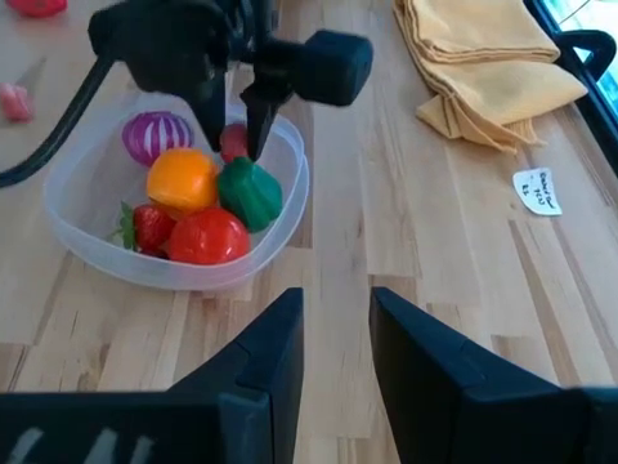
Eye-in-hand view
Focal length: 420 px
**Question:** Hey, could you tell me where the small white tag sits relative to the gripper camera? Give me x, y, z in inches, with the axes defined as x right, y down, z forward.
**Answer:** (8.9, -2.1, 16.1)

